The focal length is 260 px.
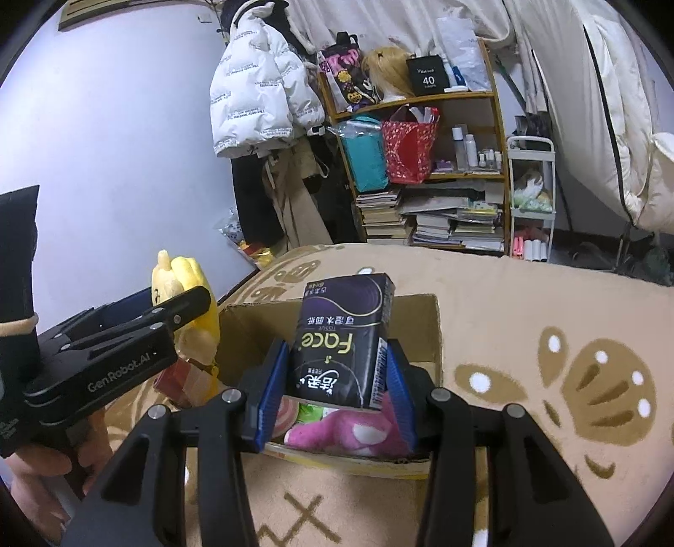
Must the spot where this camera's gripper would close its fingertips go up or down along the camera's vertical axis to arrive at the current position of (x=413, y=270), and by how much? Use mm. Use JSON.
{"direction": "up", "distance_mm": 52}

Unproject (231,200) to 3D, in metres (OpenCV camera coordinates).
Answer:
(-0.548, -0.415, 1.254)

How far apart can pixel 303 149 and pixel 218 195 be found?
0.494 metres

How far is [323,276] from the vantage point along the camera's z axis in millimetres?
530

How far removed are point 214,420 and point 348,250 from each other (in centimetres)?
55.3

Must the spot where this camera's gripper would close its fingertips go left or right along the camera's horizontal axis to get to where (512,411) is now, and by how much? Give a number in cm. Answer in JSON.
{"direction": "right", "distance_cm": 5.5}

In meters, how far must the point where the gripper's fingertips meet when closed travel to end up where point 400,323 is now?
0.135

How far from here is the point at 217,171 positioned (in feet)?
3.798

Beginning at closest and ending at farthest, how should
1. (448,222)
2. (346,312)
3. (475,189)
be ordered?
1. (346,312)
2. (475,189)
3. (448,222)

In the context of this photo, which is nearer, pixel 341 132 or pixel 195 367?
pixel 195 367

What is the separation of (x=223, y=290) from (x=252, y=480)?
1238mm

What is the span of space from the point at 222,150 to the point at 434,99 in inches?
31.57

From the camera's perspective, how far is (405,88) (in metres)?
0.812

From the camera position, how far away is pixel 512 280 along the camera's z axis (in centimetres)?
36.0

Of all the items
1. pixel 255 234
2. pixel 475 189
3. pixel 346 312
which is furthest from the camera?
pixel 255 234

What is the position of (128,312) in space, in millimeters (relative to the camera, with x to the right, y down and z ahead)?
(-166, 26, 158)

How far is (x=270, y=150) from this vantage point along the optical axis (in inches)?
38.93

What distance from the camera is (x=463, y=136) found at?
2.739ft

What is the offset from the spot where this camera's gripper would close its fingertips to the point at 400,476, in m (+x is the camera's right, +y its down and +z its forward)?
(0.054, 0.131, 0.040)

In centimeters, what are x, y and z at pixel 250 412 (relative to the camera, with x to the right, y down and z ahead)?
(-2.6, 4.1, 7.0)

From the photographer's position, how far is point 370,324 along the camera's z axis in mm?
110

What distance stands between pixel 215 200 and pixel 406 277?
111.7 cm

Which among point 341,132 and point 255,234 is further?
point 255,234

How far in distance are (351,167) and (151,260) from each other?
1.004 m

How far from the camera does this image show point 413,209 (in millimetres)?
1075

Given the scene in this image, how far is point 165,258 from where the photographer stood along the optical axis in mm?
184
